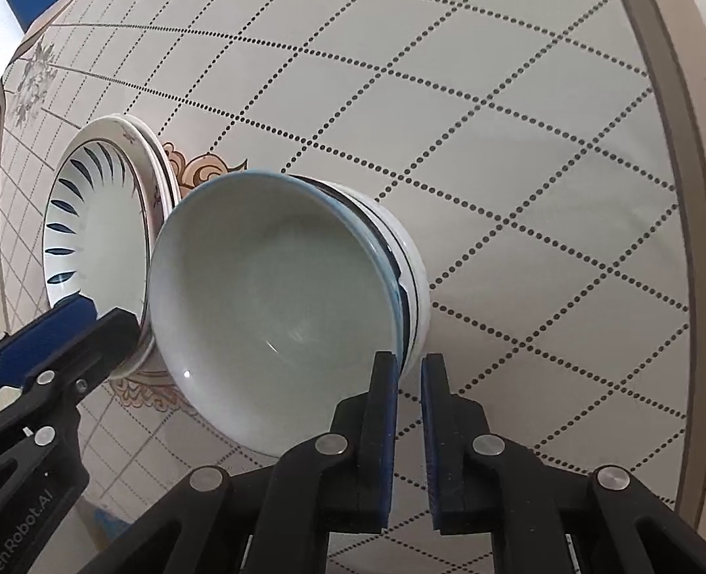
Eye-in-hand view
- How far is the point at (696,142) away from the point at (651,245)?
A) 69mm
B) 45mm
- A
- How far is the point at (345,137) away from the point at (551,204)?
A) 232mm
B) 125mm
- B
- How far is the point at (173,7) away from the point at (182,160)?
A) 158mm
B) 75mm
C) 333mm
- A
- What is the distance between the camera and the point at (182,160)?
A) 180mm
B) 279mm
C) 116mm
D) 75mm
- B
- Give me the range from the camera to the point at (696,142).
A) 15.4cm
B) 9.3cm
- A
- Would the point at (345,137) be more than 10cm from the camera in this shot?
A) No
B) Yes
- B
